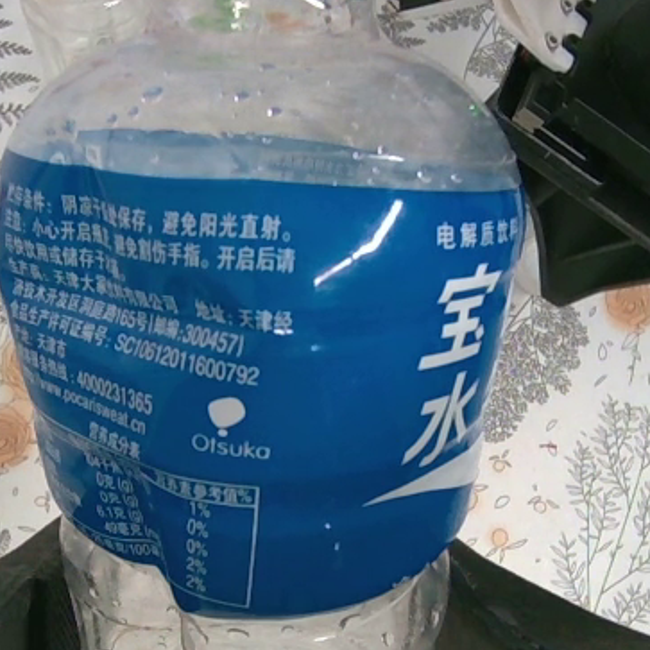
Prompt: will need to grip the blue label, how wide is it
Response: 2.0 in

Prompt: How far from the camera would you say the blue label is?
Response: 2.5 in

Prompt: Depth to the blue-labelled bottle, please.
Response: 2.3 in

